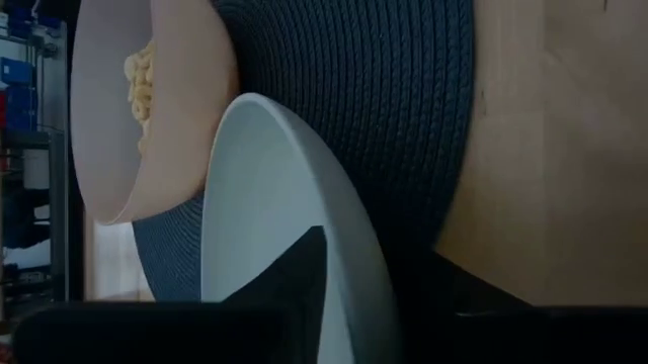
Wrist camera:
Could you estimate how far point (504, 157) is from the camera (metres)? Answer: 0.118 metres
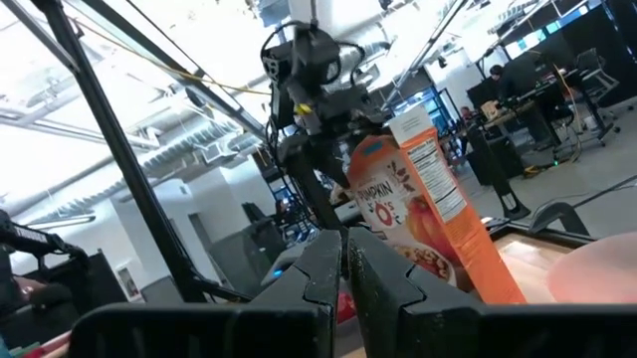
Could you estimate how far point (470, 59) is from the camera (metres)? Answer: 5.359 metres
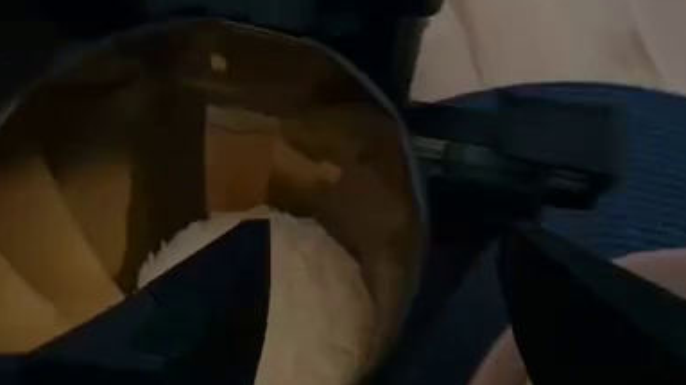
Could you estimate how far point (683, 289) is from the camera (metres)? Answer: 0.195 metres
